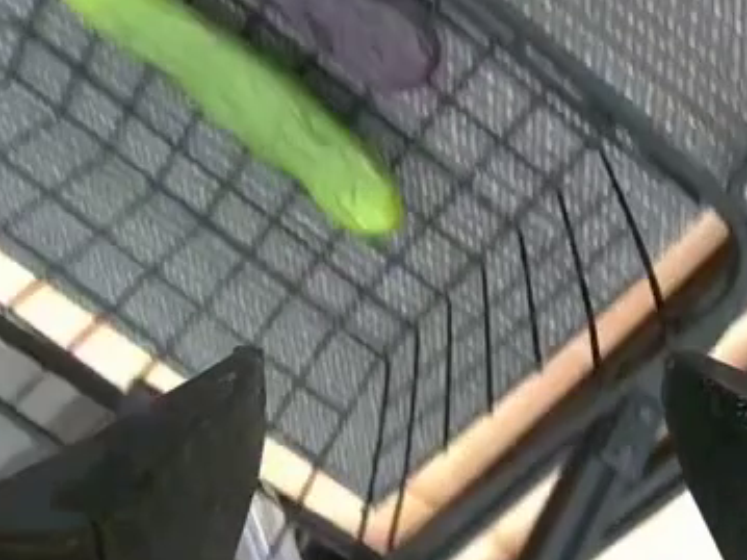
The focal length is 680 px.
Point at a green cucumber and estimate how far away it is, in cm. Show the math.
Position in the image: (246, 96)
Endpoints: (207, 118), (257, 56)
Apparent span = sqrt((257 - 207)**2 + (118 - 56)**2) = 80 px
True span ~ 3.2 cm
Distance from the camera = focal length * true span / apparent span = 680 * 3.2 / 80 = 27.2 cm
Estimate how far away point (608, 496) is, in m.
0.269
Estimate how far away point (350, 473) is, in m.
0.393
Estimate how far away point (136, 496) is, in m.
0.063
